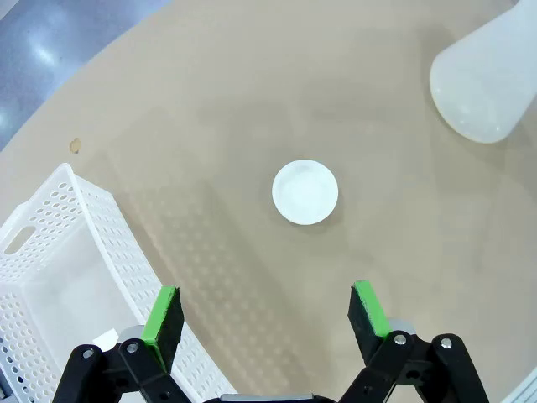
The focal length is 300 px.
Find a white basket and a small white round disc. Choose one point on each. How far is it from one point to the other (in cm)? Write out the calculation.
White basket: at (80, 280), depth ≈ 26.6 cm
Small white round disc: at (304, 185), depth ≈ 24.9 cm
Gap in the image plane ≈ 24.2 cm
Depth gap = 26.6 - 24.9 = 1.7 cm
Straight-line distance = √(gap in the image plane² + depth gap²) = √(24.2² + 1.7²) = 24.3 cm
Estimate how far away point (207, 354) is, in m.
0.24
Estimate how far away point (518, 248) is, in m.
0.23
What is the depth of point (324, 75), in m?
0.27
